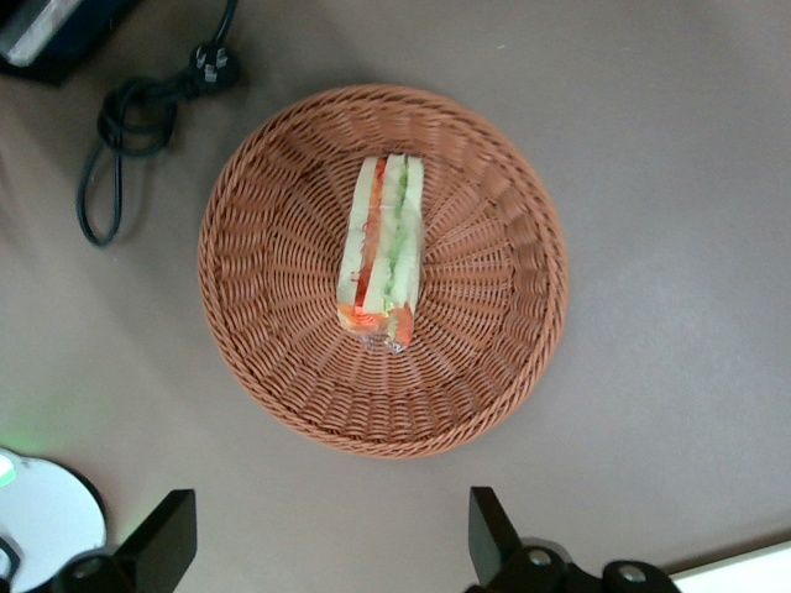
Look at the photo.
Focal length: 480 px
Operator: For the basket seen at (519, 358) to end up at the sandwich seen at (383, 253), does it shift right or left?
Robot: left
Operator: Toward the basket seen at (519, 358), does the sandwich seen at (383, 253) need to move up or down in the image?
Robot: down
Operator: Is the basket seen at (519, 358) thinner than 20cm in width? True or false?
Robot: False
